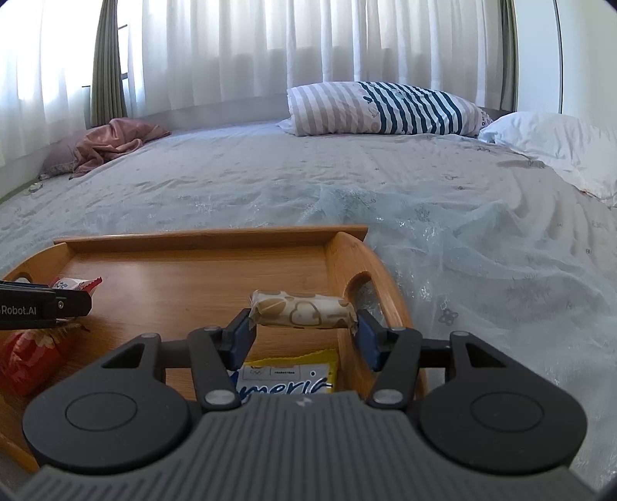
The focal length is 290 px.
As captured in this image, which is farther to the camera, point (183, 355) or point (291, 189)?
point (291, 189)

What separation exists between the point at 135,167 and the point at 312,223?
25.88 inches

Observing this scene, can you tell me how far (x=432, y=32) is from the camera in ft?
3.588

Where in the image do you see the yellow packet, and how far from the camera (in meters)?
[287,375], 0.131 meters

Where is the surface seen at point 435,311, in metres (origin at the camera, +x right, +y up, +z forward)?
(0.085, -0.043, 0.170)

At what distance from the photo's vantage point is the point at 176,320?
0.186 meters

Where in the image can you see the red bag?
(27, 352)

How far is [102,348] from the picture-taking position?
15.6 centimetres

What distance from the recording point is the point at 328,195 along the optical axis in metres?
0.330

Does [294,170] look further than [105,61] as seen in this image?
No

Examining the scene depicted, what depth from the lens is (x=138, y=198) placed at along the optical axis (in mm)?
437

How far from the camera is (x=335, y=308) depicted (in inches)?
5.34

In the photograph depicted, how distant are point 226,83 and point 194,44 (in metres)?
0.309

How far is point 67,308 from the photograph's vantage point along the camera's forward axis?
143 millimetres

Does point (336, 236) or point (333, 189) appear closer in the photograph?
point (336, 236)

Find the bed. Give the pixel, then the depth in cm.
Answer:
(482,250), 23.8 cm

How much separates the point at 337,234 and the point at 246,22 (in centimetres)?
147.3

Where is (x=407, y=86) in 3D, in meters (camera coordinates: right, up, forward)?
(0.469, 0.733, 1.124)

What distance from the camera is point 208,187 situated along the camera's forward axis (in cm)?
45.9

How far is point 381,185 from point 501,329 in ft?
1.106
